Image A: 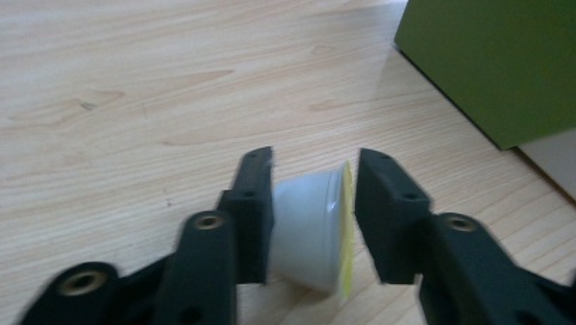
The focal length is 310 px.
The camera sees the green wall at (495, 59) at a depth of 18 cm.
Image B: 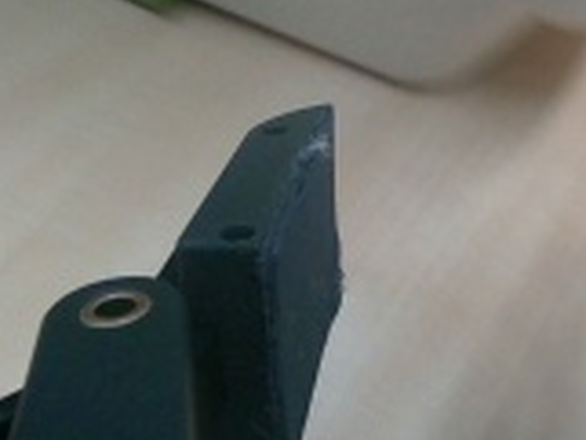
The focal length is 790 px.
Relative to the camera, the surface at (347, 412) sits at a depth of 15 cm.
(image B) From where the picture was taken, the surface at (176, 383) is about 6 cm away.
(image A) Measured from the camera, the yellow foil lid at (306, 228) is 10 cm away.
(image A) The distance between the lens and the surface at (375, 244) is 9 cm.
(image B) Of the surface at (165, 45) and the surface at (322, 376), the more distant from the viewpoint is the surface at (165, 45).
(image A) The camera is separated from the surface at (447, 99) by 21 cm.
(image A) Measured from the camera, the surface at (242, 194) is 8 cm away.
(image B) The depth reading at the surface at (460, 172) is 18 cm.
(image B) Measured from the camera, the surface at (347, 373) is 16 cm away.
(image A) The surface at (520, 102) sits 17 cm from the camera.
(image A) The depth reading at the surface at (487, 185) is 17 cm.
